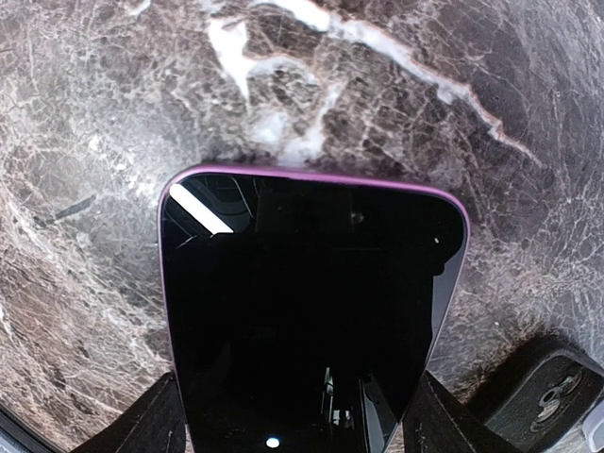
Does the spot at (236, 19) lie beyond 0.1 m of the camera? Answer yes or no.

no

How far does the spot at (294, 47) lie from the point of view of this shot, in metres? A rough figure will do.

about 0.06 m

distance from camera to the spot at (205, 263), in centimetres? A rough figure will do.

about 8 cm

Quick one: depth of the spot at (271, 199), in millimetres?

about 72 mm

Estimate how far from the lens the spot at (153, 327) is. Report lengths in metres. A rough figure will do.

about 0.09 m

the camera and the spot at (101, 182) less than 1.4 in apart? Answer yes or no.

no

